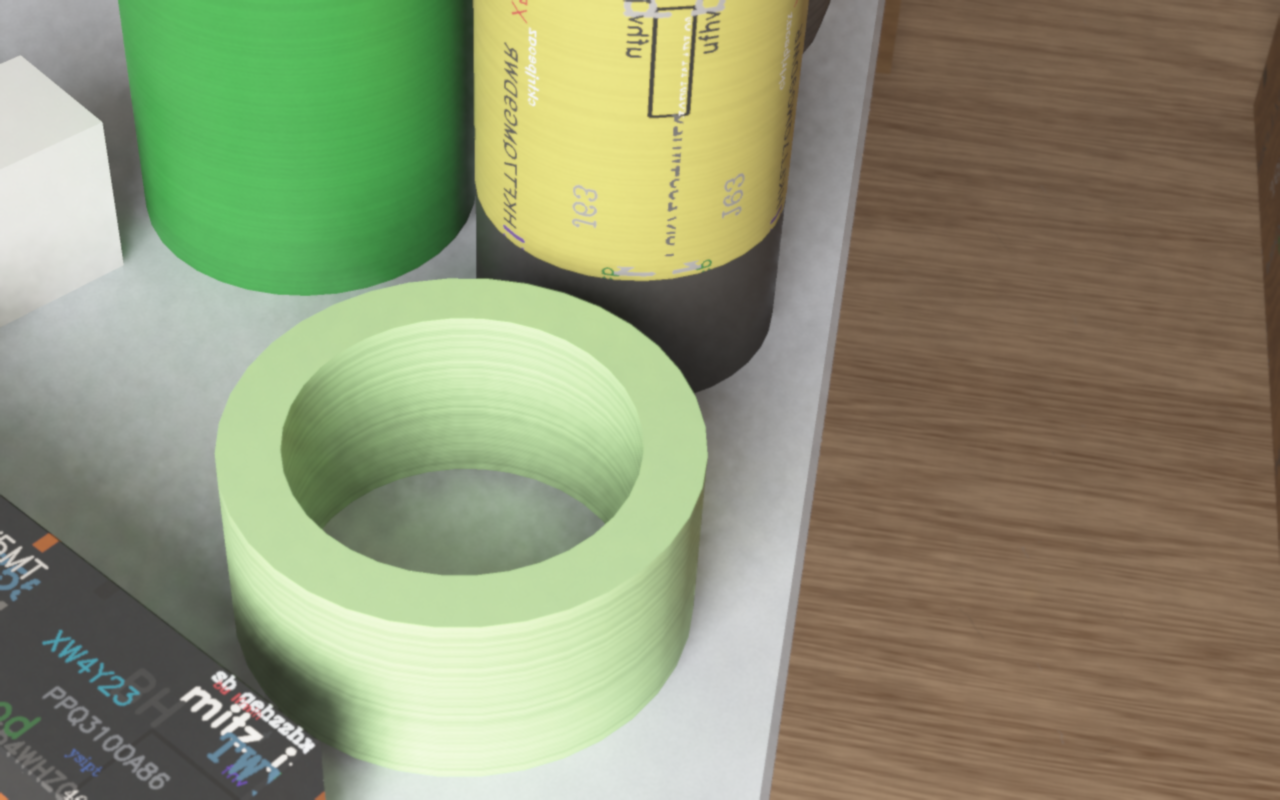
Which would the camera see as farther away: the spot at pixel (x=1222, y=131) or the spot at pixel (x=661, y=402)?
The spot at pixel (x=1222, y=131)
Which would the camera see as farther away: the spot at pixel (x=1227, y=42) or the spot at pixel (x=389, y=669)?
The spot at pixel (x=1227, y=42)
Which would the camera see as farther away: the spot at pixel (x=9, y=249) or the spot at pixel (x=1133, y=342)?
The spot at pixel (x=1133, y=342)
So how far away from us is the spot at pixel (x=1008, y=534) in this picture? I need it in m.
1.36 metres
